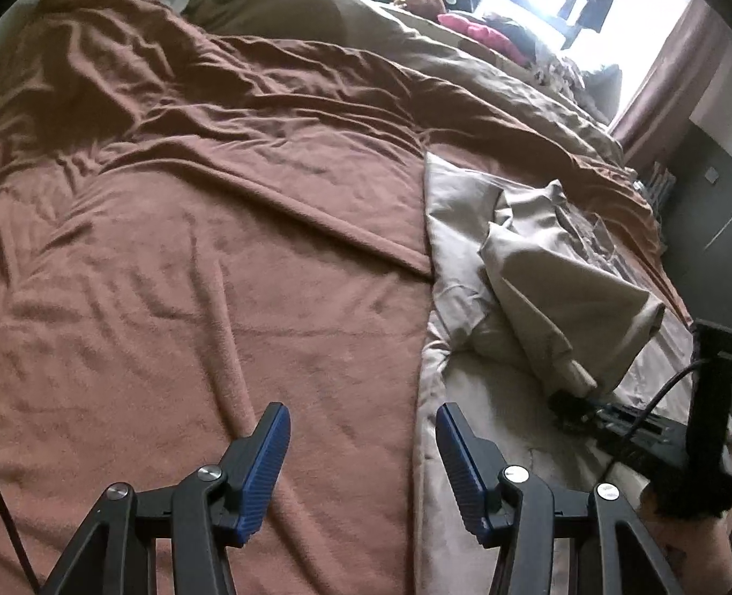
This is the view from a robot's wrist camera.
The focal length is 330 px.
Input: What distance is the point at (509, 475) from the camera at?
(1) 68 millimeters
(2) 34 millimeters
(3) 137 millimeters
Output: (1)
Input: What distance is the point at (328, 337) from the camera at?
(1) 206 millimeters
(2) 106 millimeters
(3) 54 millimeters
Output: (1)
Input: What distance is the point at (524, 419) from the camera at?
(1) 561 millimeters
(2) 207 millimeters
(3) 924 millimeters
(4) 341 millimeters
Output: (2)
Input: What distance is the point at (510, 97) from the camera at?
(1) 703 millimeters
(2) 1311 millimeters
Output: (1)
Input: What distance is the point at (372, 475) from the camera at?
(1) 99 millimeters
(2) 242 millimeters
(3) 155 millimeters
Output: (3)
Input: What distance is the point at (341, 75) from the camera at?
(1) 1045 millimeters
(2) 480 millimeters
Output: (2)
